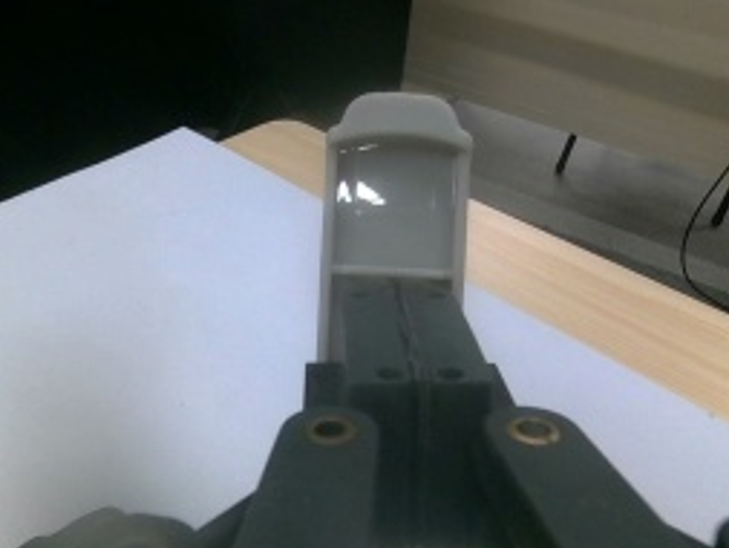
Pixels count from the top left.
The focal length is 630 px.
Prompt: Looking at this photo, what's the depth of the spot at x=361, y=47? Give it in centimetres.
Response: Approximately 115.5 cm.

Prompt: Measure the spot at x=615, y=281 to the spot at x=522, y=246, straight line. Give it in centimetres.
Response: Approximately 5.9 cm.

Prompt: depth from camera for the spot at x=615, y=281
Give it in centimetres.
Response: Approximately 38.6 cm.

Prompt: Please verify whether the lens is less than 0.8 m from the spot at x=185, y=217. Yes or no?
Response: Yes.

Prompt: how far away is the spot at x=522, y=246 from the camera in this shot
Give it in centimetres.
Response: Approximately 40.9 cm.

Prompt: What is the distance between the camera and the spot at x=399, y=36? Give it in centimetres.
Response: Approximately 123.6 cm.

